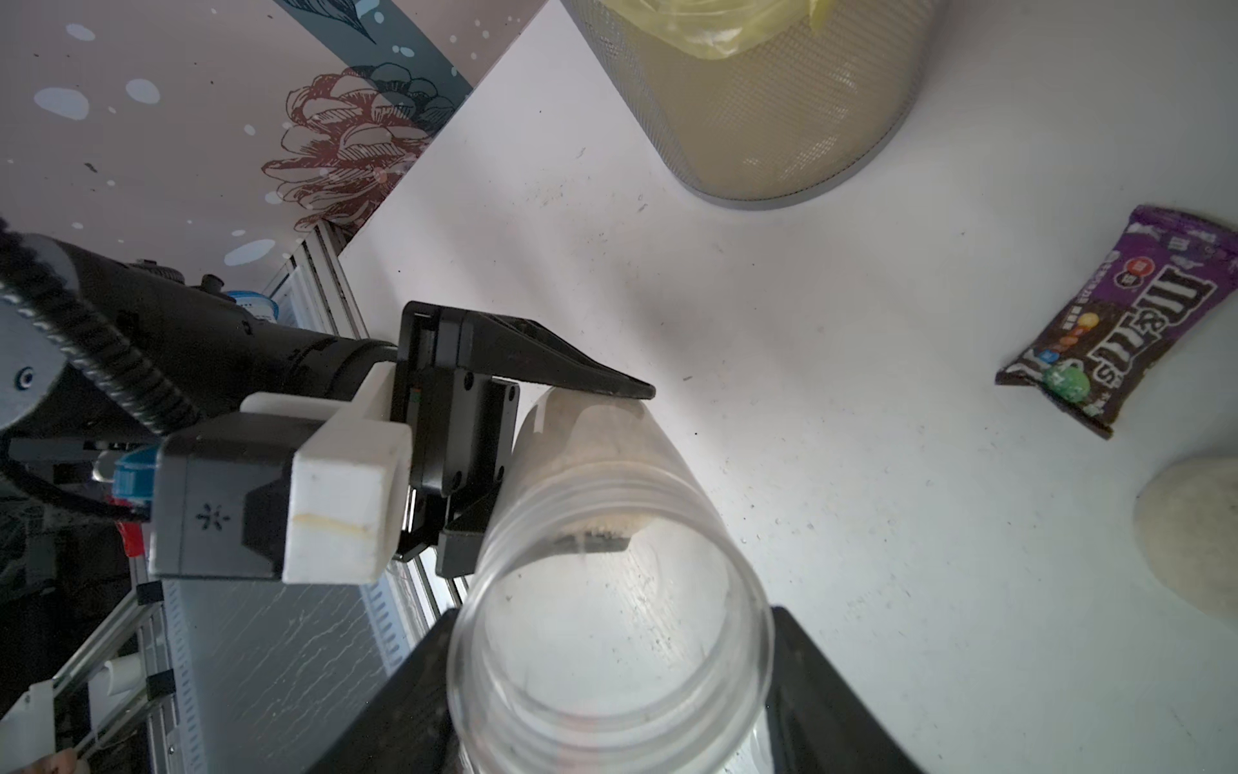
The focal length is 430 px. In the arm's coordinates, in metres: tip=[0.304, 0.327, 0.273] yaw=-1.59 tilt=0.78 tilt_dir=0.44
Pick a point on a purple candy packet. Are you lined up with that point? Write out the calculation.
Purple candy packet: at (1105, 321)
Where the gripper would land if lowered vertically: (757, 529)
Error right in the picture: about 0.202 m
Error up in the picture: about 0.116 m
Picture right, in the arm's axes = (cos(yaw), sin(yaw)) = (cos(-1.59), sin(-1.59)) = (-0.019, -1.000)
Picture up, in the arm's axes = (-sin(yaw), cos(yaw)) = (1.000, -0.019)
Move = error right * picture right + error up * picture up = 0.202 * (-0.019, -1.000) + 0.116 * (1.000, -0.019) = (0.112, -0.204) m
Goal = tip + move = (0.304, 0.327) + (0.112, -0.204) = (0.416, 0.123) m
Distance to move = sqrt(0.112^2 + (-0.204)^2) = 0.233 m
Lined up (within 0.02 m)? 0.233 >= 0.02, so no
